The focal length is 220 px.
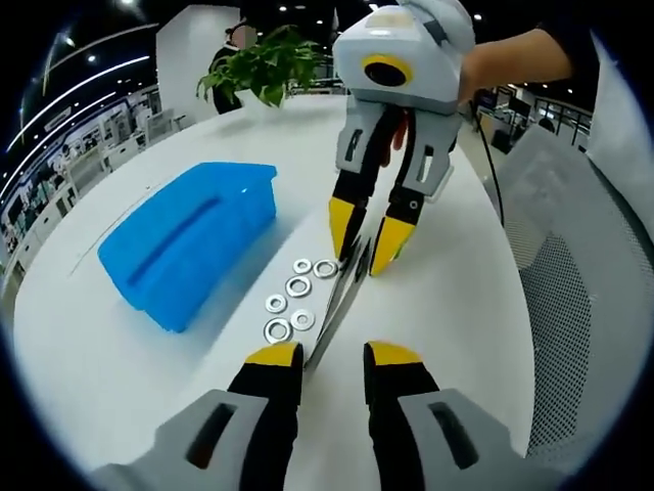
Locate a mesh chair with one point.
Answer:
[573,285]

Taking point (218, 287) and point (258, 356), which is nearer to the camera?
point (258, 356)

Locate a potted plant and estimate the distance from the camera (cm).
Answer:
[265,72], 43.2 cm

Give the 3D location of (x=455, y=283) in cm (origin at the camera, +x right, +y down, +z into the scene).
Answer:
(10.2, 3.1, 15.6)

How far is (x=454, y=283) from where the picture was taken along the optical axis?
156 millimetres

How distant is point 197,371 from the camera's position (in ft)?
0.338

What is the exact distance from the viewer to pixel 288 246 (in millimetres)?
187

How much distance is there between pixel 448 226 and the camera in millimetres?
210

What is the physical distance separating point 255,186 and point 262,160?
201 millimetres

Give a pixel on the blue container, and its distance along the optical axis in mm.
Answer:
[189,247], 119 mm

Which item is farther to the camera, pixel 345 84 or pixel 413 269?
pixel 413 269

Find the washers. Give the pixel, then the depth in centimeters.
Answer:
(305, 292), 15.2 centimeters

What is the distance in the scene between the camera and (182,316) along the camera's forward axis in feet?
0.394

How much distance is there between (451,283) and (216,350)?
0.600 feet

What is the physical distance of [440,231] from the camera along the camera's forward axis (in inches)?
7.99

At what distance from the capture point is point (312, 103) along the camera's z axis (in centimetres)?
92.7

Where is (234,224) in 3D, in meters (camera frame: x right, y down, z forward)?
(-0.078, -0.018, 0.160)

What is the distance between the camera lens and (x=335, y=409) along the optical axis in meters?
0.095

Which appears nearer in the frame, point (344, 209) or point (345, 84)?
point (345, 84)

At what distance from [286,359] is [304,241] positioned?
11.7 centimetres

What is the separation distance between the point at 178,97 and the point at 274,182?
3.189 meters
